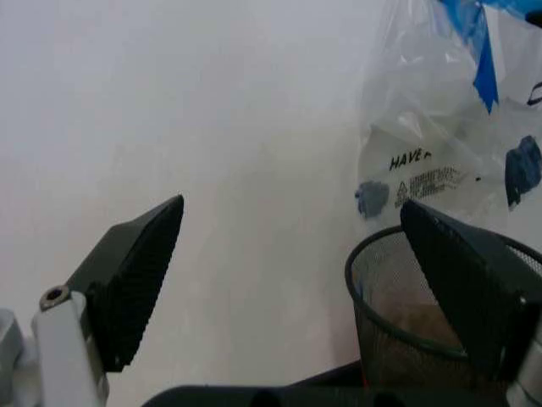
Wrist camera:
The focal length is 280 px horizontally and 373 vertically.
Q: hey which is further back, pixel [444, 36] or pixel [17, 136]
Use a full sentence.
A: Of pixel [444, 36] and pixel [17, 136], the one farther from the camera is pixel [444, 36].
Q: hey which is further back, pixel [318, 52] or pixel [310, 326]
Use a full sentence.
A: Of pixel [318, 52] and pixel [310, 326], the one farther from the camera is pixel [310, 326].
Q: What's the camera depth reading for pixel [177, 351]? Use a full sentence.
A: The camera depth at pixel [177, 351] is 18.2 inches.
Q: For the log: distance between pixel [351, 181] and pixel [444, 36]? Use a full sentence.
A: distance from pixel [351, 181] to pixel [444, 36] is roughly 8.5 inches
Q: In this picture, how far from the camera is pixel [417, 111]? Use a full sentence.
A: Pixel [417, 111] sits 17.5 inches from the camera.
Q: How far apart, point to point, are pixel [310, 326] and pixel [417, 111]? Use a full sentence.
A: The real-world distance between pixel [310, 326] and pixel [417, 111] is approximately 13.0 inches.
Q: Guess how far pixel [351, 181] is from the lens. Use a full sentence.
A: The camera is separated from pixel [351, 181] by 17.8 inches.
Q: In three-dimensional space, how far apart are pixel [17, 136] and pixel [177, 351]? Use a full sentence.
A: From pixel [17, 136] to pixel [177, 351] it is 12.7 inches.
